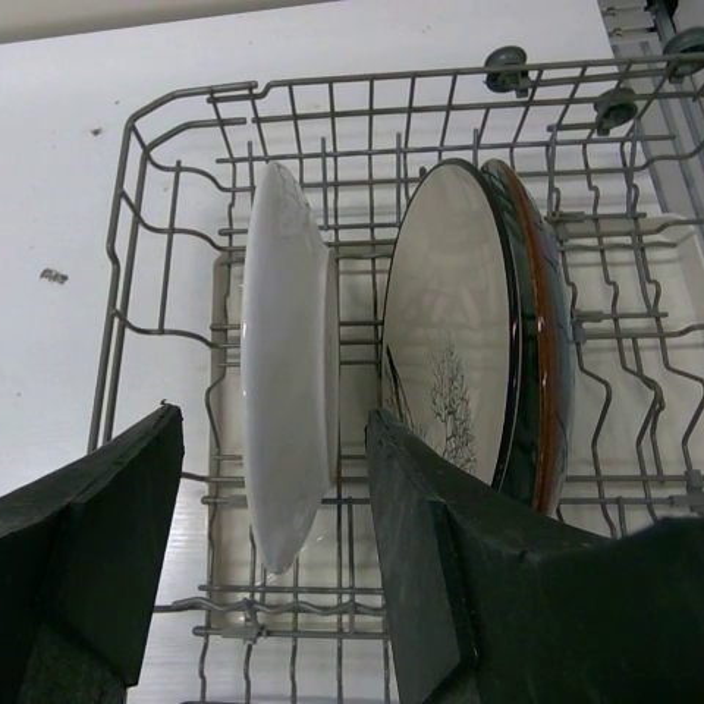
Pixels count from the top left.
- left or right: which way does the plate at (x=289, y=360) go to reach the rack at (x=657, y=285)?
- right
- Would you say the plate at (x=289, y=360) is farther from the viewer than the rack at (x=657, y=285), or closer to the viewer?
- closer
